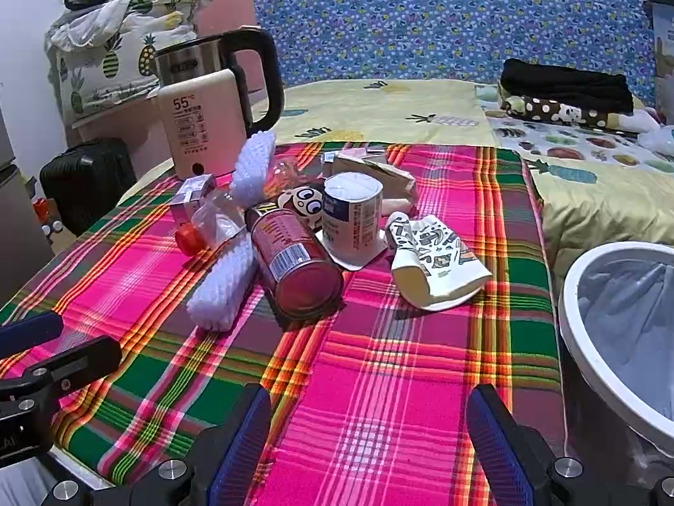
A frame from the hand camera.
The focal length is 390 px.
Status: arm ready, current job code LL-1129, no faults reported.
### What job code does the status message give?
LL-1129

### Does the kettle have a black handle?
Yes, it does.

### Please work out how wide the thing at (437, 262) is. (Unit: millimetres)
83

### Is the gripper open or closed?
It is open.

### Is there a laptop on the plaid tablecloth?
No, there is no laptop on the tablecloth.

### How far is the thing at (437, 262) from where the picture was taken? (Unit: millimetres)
298

